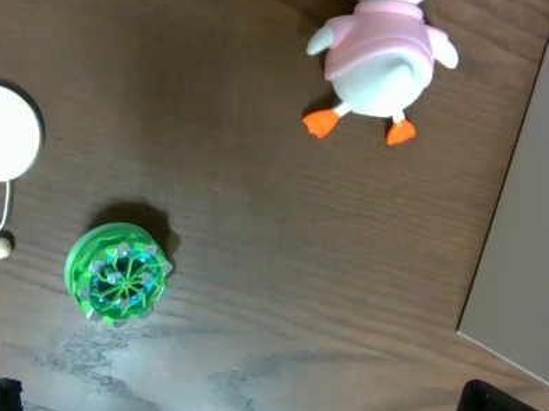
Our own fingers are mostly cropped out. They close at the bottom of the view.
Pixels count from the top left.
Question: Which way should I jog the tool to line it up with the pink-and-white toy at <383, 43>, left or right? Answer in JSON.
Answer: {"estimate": "right"}

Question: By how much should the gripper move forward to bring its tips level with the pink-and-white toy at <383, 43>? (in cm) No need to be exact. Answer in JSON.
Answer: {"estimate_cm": 16}

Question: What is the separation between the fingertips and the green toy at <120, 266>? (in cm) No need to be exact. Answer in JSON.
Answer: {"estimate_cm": 15}

